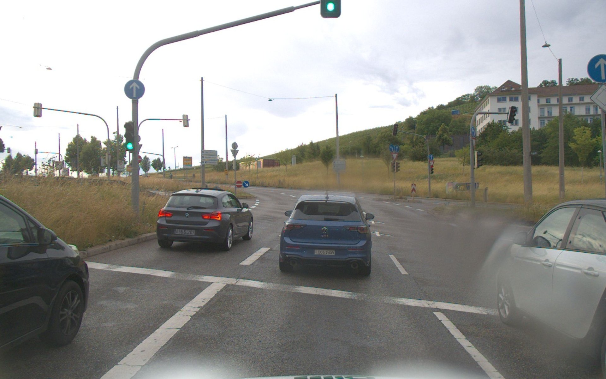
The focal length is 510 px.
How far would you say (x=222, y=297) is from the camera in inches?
289

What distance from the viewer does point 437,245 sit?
49.5 feet

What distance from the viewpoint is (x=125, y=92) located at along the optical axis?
48.5 ft

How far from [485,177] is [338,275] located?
6117 cm

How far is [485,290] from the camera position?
8434 millimetres

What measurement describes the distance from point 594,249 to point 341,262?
4620 millimetres

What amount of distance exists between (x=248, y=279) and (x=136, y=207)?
7596 mm

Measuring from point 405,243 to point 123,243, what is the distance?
25.9 ft

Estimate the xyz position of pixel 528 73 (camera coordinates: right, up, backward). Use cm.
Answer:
(1096, 535, -2537)

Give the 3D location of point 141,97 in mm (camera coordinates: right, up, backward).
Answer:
(-4988, 2530, -15278)

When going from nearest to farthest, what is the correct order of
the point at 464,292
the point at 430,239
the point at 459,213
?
the point at 464,292 → the point at 430,239 → the point at 459,213

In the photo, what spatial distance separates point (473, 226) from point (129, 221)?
13898 millimetres

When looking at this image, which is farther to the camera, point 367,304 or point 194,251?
point 194,251

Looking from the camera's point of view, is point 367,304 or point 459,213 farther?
point 459,213

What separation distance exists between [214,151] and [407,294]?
164 ft

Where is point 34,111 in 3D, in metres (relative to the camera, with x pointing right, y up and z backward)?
(-19.89, 5.22, -37.12)

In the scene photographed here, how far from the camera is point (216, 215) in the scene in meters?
11.9

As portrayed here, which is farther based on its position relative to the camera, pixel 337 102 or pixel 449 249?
pixel 337 102

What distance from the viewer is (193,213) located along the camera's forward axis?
11.7 metres

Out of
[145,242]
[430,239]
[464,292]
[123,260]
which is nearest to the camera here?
[464,292]

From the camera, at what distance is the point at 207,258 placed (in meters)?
11.2

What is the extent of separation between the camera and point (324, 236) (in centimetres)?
892

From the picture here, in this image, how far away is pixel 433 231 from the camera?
19331mm
